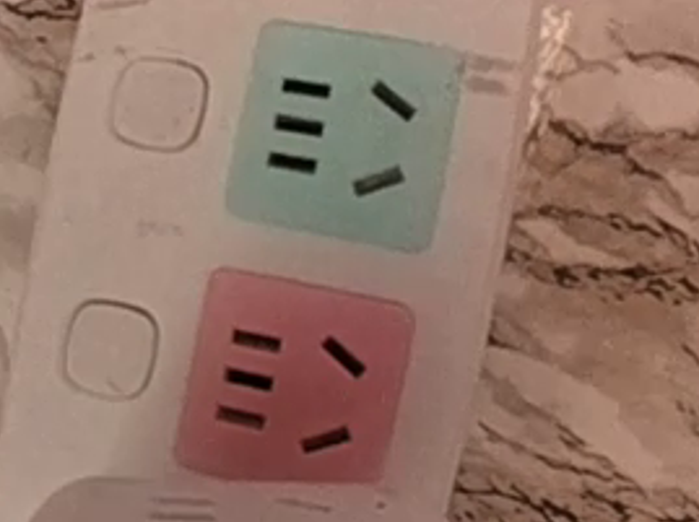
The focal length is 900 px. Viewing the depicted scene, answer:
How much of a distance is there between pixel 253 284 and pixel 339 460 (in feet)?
0.103

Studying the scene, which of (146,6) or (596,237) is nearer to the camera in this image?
(146,6)

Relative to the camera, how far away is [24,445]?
0.144m

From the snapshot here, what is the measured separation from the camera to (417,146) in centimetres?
14.3

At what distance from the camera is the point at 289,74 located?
5.71 inches

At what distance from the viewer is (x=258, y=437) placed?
0.465 feet

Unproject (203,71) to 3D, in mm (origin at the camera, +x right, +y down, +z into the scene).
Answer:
(-24, -32, 146)

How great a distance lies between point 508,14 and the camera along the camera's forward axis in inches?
5.65

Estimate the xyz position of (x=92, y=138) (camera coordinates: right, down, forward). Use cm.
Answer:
(-4.3, -2.1, 14.6)

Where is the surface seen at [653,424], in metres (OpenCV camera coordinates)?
(0.060, 0.031, 0.168)

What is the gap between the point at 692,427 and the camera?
168 mm

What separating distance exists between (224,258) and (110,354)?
0.082 feet

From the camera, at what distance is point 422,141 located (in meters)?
0.143

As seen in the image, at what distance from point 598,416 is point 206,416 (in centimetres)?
7.7

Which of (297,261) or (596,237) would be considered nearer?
(297,261)

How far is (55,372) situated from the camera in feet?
0.474

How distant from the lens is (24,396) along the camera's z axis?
0.145 meters

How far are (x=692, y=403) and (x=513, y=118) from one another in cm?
7.0

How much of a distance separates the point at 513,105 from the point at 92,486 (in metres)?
0.087

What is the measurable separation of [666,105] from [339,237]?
7.7cm
